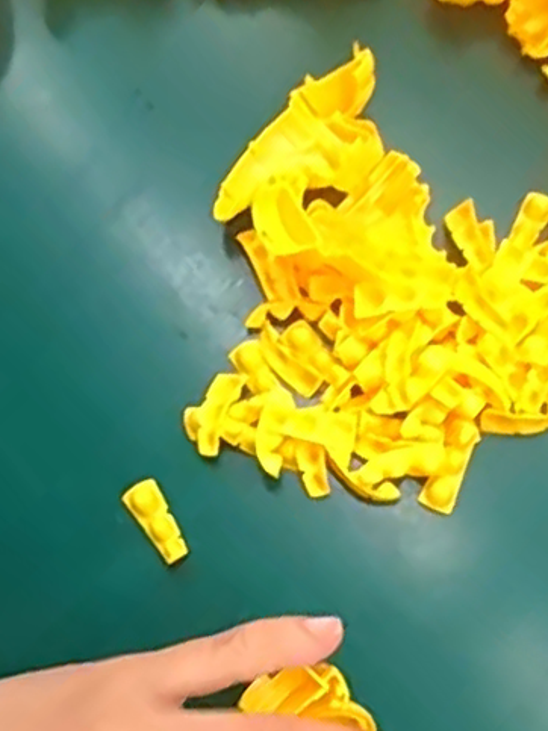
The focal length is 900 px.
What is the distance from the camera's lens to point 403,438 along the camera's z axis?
0.29 m

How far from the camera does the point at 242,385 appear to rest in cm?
30.5

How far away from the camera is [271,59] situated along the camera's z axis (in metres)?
0.39

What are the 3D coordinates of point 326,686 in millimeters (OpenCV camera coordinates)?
(14, 89, 241)

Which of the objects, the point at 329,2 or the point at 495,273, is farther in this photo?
the point at 329,2

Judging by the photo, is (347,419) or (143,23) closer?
(347,419)

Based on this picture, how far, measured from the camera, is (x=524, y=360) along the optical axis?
29.2cm

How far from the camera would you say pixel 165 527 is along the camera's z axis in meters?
0.29

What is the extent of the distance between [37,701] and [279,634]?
67 mm

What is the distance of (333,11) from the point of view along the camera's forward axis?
1.234 ft

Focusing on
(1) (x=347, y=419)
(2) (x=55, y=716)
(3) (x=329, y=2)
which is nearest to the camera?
(2) (x=55, y=716)

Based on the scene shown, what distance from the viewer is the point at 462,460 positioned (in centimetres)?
29.3

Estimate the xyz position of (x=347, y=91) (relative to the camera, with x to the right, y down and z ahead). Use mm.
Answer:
(27, -97, 331)

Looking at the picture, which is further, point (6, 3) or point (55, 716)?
point (6, 3)

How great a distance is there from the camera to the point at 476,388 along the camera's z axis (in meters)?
0.29

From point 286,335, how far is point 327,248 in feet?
0.12

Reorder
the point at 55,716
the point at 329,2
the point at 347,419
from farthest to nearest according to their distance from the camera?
the point at 329,2
the point at 347,419
the point at 55,716

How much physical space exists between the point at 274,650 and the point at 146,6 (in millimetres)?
264

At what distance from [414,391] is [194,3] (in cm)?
19.2

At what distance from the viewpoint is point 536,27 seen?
0.34m

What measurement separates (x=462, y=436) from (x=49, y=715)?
0.15 meters

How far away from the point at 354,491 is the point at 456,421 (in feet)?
0.13

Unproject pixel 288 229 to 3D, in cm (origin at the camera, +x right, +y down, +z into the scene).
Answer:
(0.5, -4.3, 29.3)
